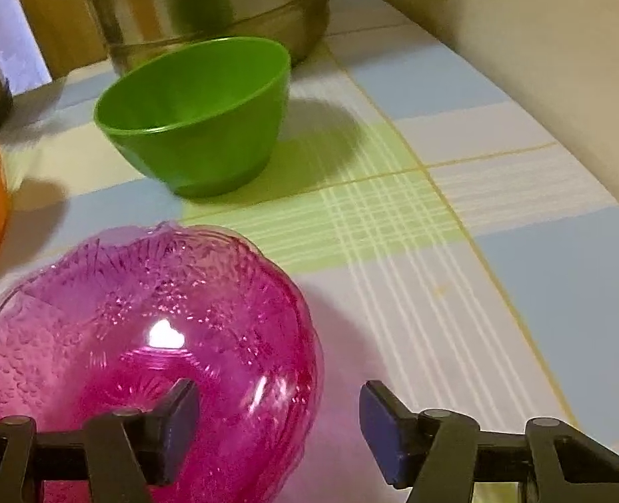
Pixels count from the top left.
Along the camera's viewing axis, point x=254, y=375 is 9 inches out.
The depth of point x=8, y=408 is 8 inches.
Checking point x=172, y=179 against point x=346, y=65, the one with less depth is point x=172, y=179.
From where the picture was taken, point x=309, y=95 is about 18 inches away.
Between point x=61, y=163 and point x=508, y=448, the one lying at greater depth is point x=61, y=163.
